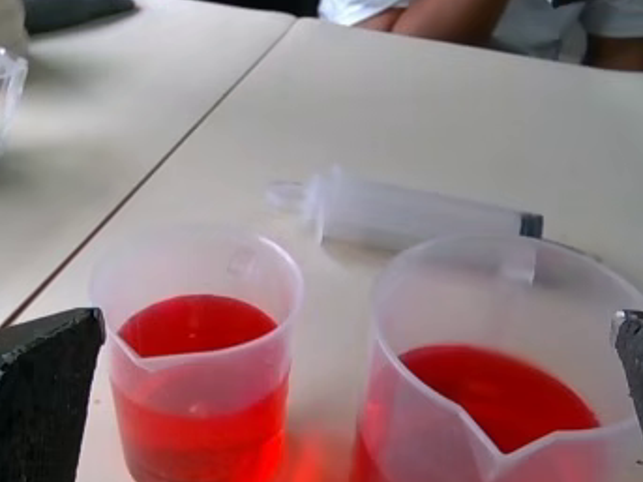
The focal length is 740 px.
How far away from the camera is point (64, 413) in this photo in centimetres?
8.4

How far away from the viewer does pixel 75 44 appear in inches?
25.82

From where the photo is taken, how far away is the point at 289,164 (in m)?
0.500

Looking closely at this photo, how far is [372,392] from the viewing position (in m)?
0.228

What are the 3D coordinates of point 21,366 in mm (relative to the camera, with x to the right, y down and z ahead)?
(-31, 13, 74)

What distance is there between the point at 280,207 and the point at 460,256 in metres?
0.203

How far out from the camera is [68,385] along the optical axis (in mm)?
87

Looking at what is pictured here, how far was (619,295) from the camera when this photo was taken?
0.815ft

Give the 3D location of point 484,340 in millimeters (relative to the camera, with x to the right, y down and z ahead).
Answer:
(62, 38, 284)

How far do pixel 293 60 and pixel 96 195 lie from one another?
27.8 centimetres

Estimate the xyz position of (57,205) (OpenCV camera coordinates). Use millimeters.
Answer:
(-158, -21, 439)

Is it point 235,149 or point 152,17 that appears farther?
point 152,17

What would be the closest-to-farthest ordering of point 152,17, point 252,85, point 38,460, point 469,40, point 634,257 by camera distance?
point 38,460 < point 634,257 < point 252,85 < point 152,17 < point 469,40

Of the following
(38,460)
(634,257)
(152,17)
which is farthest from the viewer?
(152,17)

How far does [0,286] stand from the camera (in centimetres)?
37.2

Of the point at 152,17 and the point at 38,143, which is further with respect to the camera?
the point at 152,17

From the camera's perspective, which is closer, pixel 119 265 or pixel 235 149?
pixel 119 265

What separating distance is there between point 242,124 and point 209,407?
1.103 feet

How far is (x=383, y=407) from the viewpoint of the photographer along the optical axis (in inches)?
8.71

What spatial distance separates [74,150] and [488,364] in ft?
1.087

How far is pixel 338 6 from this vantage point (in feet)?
3.023

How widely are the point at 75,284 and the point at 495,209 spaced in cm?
23.8

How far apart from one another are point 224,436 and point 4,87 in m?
0.328
